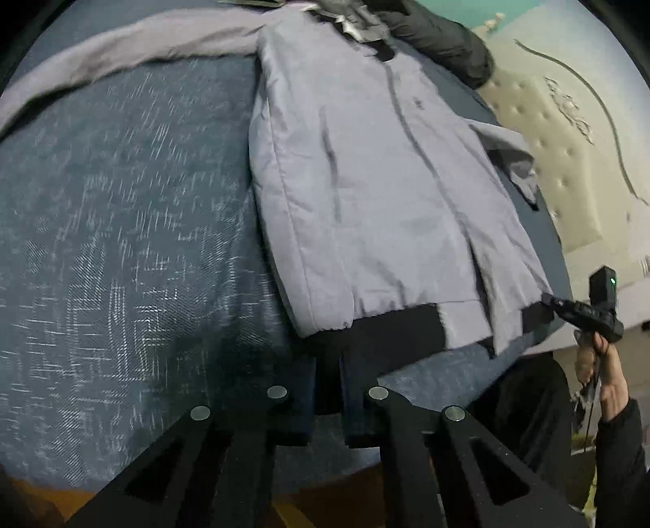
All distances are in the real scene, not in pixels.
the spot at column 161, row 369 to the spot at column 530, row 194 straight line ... 89.1 centimetres
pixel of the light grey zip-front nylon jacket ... column 377, row 195
